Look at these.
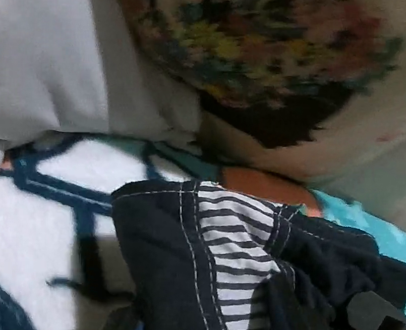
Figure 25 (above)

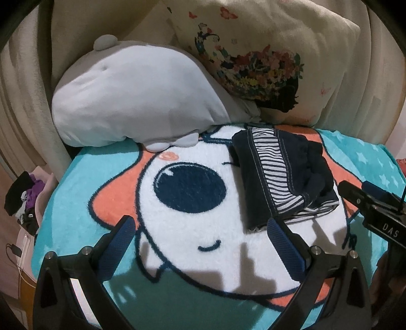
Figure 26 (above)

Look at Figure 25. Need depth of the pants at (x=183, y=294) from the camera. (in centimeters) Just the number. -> 9.5
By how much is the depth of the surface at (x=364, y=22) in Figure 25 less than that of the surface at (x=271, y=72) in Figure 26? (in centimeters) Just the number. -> 7.0
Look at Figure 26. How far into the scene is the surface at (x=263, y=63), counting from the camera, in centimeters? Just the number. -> 19.0
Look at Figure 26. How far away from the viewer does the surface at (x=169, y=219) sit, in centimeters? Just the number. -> 17.8
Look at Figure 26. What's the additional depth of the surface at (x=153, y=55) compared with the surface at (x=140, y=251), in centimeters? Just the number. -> 3.5
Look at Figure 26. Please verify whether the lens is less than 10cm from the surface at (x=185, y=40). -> No.
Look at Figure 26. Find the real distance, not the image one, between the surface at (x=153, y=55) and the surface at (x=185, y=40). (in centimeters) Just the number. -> 6.7
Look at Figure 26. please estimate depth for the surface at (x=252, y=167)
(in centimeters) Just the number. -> 17.6
